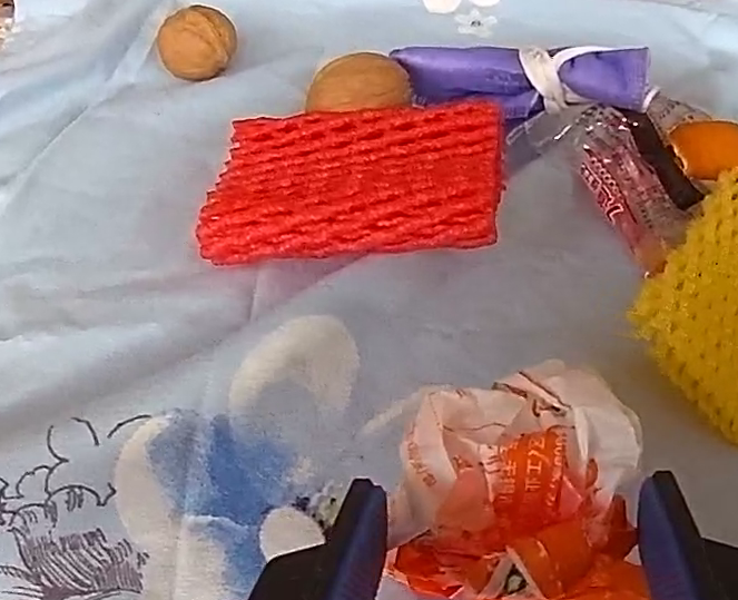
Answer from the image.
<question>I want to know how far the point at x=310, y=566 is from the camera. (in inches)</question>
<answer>approximately 3.7 inches</answer>
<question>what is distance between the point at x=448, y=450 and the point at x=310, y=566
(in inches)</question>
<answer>approximately 1.5 inches</answer>
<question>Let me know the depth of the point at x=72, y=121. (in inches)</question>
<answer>approximately 9.8 inches</answer>
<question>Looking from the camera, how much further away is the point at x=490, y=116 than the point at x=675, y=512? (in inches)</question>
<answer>approximately 4.5 inches</answer>
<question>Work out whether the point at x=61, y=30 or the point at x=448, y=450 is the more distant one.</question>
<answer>the point at x=61, y=30</answer>
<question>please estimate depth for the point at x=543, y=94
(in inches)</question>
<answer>approximately 8.9 inches</answer>
